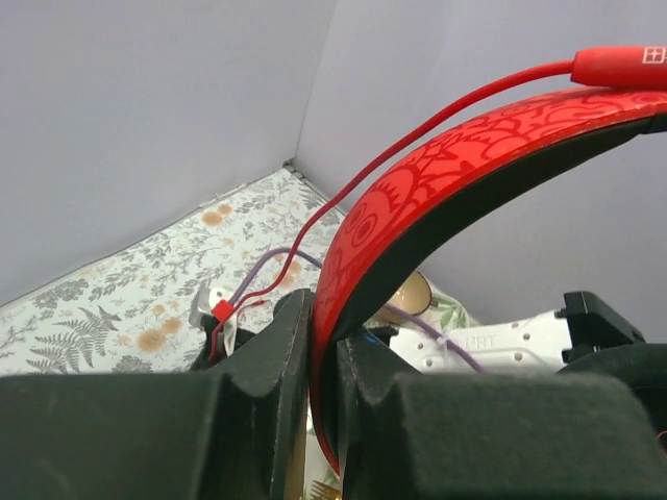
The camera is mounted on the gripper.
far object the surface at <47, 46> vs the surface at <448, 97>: The surface at <448, 97>
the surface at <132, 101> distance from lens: 59 centimeters
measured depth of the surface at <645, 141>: 57 centimeters
